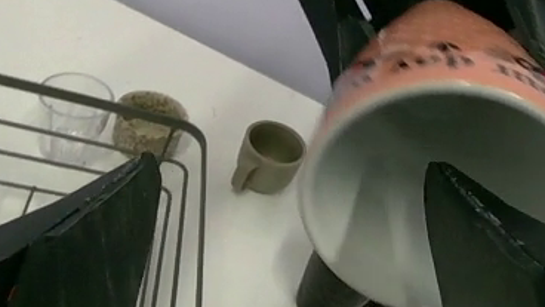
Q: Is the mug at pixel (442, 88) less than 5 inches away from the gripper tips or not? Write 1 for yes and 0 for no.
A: 1
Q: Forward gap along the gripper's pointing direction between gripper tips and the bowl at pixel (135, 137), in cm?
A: Roughly 24.3 centimeters
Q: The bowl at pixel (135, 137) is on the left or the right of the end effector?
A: Left
